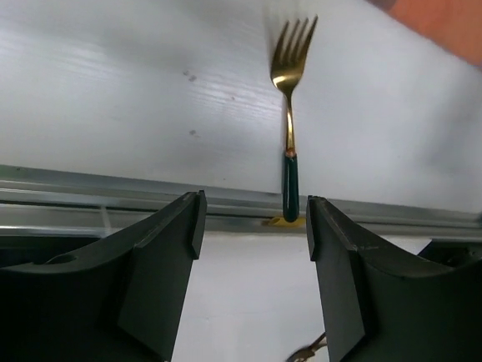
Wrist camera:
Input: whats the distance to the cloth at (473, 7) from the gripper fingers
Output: 21.2 cm
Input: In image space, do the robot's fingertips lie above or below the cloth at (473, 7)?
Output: below
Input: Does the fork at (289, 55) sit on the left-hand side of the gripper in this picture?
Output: no
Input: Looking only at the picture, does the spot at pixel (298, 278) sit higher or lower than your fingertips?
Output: lower
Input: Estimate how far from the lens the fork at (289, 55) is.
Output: 20.7 cm
